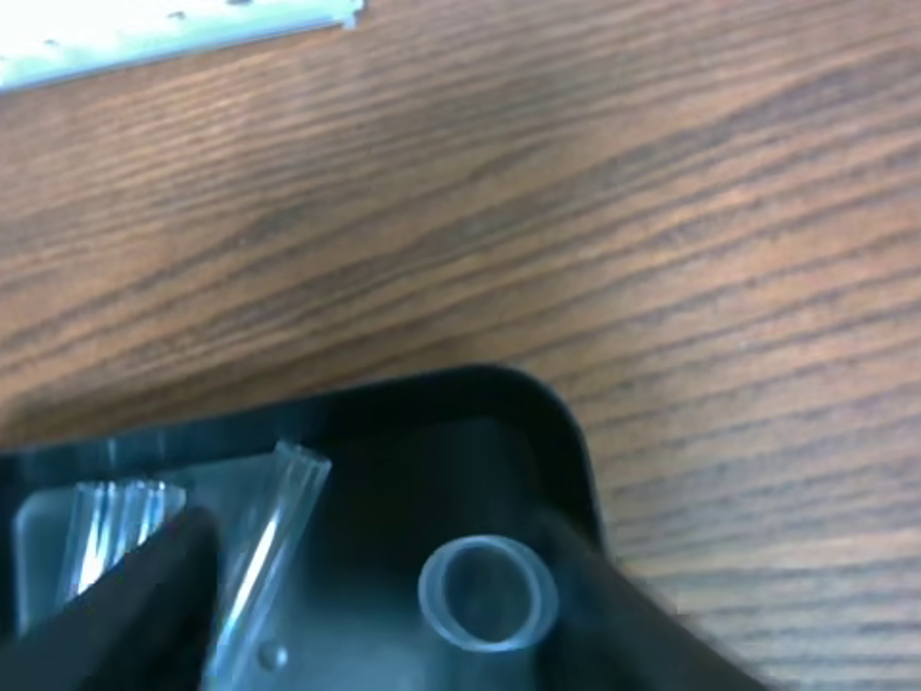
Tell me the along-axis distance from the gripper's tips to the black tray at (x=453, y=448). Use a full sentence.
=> Along the tool axis, the black tray at (x=453, y=448) sits beyond the tool tip by 0.069 meters.
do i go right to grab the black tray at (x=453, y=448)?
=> Yes
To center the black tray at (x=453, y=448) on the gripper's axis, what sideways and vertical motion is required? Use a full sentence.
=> Aligning the claw with the black tray at (x=453, y=448) in gripper coordinates takes 0.023 meters to the right and 0.033 meters down.
